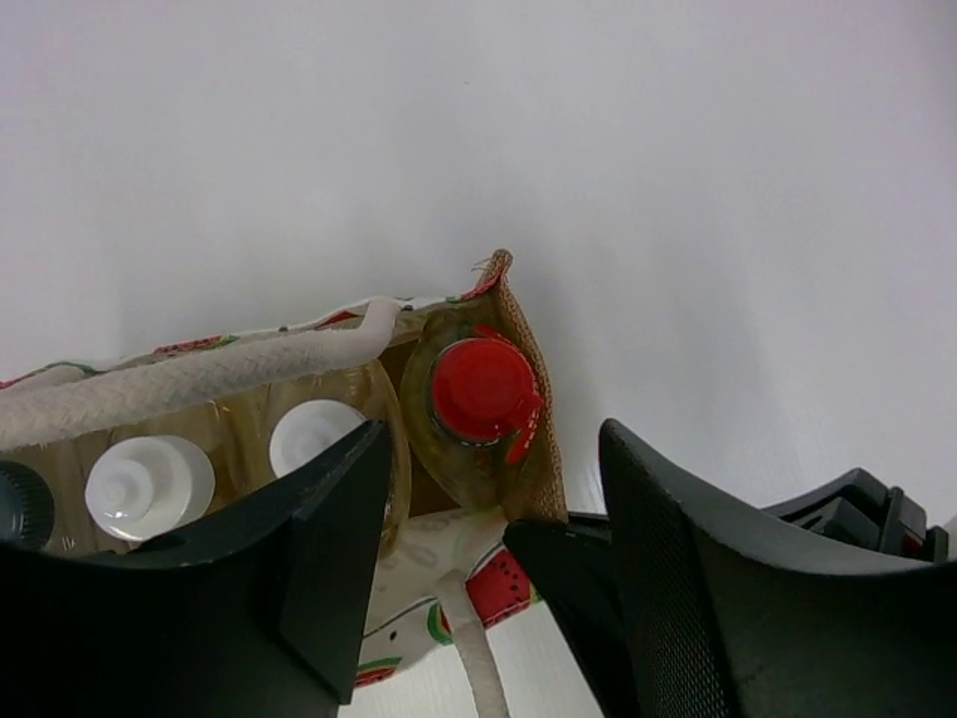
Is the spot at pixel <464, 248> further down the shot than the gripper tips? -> no
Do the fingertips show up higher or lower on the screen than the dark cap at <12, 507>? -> higher
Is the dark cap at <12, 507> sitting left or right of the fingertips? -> left
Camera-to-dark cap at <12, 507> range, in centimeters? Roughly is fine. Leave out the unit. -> 17
